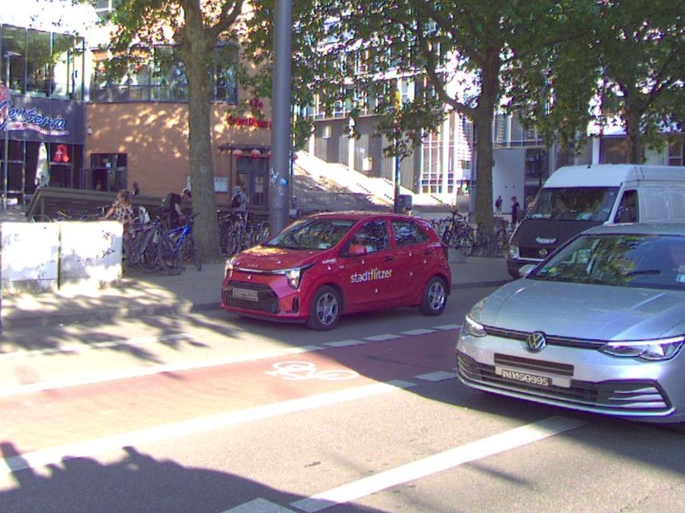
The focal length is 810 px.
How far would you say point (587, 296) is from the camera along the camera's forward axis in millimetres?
6330

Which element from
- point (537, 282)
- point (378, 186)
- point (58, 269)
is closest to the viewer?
point (537, 282)

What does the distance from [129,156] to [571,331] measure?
133 ft

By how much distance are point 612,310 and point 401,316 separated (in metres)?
5.78

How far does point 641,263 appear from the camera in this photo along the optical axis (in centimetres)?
808

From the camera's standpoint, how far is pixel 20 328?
9.26 meters

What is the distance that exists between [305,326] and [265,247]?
127 cm

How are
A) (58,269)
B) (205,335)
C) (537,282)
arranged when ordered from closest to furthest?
1. (537,282)
2. (205,335)
3. (58,269)

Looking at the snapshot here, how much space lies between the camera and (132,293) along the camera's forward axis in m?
11.9

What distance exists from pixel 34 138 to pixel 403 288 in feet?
118

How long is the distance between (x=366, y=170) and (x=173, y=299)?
69.1 metres

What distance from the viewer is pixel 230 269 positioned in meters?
11.0

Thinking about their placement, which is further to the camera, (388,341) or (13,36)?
(13,36)

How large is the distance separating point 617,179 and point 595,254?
8.74m

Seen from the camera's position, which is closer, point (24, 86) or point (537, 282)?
point (537, 282)

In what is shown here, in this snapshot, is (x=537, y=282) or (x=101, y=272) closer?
(x=537, y=282)

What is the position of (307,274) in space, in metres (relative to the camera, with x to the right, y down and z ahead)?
(-0.45, 0.22, 10.17)

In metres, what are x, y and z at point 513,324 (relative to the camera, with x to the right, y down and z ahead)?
(1.23, 0.47, 6.34)

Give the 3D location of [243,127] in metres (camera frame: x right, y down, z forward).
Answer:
(-5.60, -6.99, 45.00)

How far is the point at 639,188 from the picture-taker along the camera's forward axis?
659 inches

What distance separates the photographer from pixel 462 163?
244 feet

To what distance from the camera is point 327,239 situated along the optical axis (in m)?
10.8

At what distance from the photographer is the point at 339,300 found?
10551 mm
